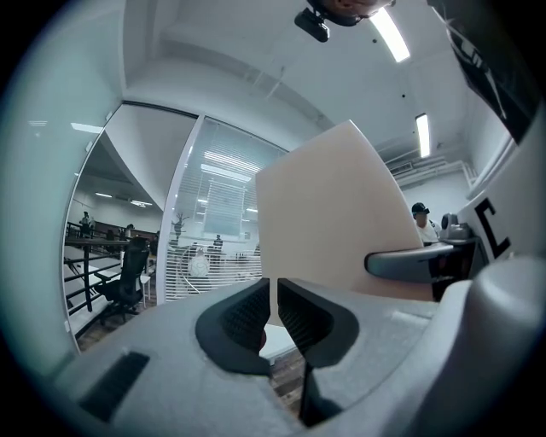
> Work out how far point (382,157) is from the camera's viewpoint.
Approx. 266.1 cm
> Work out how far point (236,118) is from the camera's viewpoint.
Approx. 120.0 cm
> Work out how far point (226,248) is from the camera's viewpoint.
Approx. 97.3 cm
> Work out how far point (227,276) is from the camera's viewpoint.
Approx. 92.6 cm
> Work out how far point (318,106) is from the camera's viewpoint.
Approx. 171.1 cm
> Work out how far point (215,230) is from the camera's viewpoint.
Approx. 95.0 cm
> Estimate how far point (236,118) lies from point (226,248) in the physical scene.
Approx. 136.9 cm
